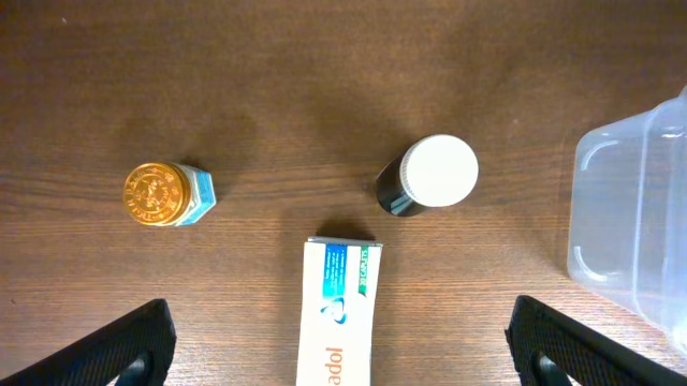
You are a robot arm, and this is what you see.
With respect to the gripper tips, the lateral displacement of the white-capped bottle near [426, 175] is 3.4 cm to the right.
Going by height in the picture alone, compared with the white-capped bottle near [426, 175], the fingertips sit lower.
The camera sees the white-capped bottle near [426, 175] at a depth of 14.2 cm.
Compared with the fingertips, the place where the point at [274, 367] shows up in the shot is lower.
